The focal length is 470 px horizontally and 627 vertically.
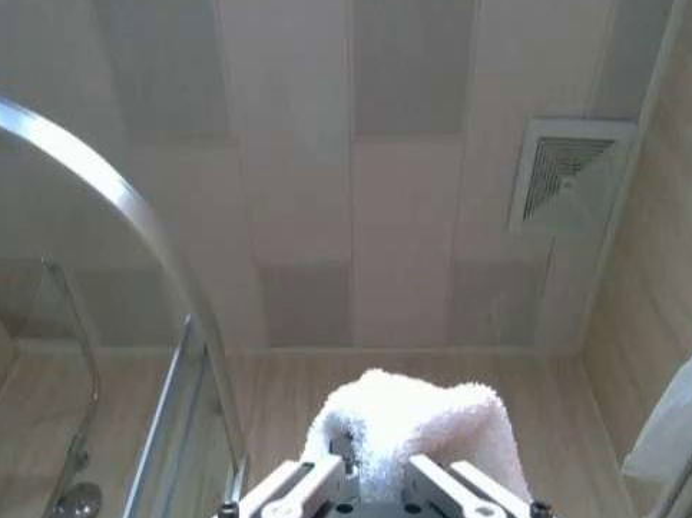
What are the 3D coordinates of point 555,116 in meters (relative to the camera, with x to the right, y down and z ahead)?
(0.528, -0.268, 1.190)

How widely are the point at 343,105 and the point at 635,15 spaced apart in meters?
0.68

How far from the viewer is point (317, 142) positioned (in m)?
1.24

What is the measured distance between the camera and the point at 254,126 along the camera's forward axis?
4.024 feet

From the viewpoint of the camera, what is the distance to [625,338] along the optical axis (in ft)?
4.20

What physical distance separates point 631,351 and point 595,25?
0.65 meters

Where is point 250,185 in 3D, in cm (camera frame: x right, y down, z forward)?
(-26.7, -15.3, 130.6)

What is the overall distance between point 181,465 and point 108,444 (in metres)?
0.59

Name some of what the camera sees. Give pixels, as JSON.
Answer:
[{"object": "white towel", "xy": [420, 427]}]

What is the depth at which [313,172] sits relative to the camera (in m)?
1.28

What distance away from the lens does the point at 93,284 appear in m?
1.46

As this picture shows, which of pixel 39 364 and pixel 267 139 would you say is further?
pixel 39 364

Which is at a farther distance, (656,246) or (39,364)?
(39,364)

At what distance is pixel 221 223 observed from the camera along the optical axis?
136.2 cm

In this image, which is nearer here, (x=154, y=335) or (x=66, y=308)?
(x=66, y=308)

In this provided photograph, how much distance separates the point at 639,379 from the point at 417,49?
2.831 feet

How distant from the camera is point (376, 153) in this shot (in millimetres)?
1252

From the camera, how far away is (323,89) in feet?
3.86
